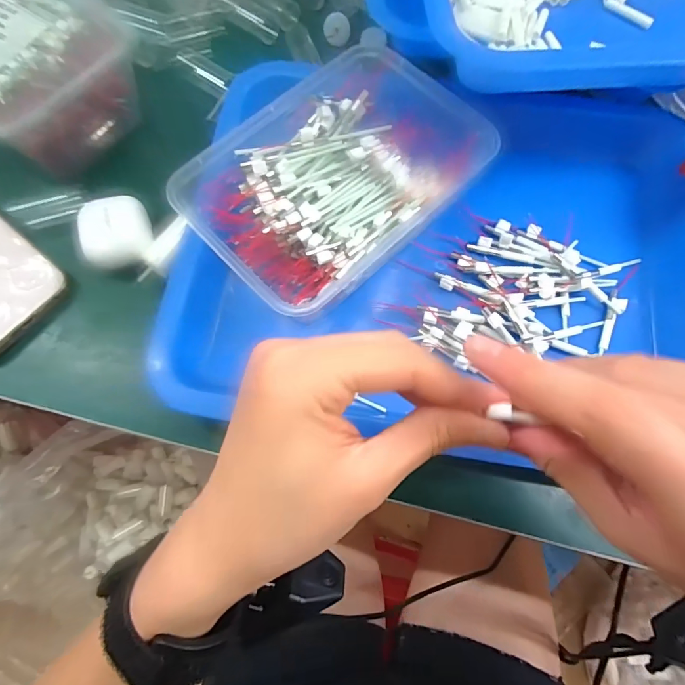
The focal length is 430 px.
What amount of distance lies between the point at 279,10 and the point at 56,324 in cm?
31.4

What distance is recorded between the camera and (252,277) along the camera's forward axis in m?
0.227

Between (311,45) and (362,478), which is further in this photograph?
(311,45)

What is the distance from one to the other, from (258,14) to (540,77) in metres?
0.250

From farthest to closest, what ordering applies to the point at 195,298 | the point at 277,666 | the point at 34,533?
the point at 34,533
the point at 277,666
the point at 195,298

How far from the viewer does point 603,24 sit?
0.268 metres

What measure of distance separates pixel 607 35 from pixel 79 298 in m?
0.375

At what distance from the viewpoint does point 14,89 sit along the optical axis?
0.927 ft

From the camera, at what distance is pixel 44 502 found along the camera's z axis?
2.053ft

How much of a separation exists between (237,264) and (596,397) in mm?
177

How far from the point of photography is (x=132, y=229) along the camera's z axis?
28.8cm

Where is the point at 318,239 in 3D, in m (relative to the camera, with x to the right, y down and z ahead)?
(-0.014, -0.060, 0.257)

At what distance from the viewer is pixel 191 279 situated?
260 mm

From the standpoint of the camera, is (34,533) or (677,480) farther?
(34,533)

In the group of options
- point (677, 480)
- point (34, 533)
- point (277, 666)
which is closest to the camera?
point (677, 480)

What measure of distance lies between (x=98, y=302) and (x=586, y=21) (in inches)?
14.32

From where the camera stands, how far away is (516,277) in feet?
0.947

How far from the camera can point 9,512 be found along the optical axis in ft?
1.848

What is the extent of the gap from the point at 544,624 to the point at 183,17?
646 millimetres

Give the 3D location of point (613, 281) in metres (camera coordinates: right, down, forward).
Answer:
(0.182, -0.039, 0.289)

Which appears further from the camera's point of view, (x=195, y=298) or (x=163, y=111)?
(x=163, y=111)

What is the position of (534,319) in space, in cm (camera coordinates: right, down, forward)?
(12.5, -1.4, 27.8)

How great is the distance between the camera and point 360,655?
0.378 m
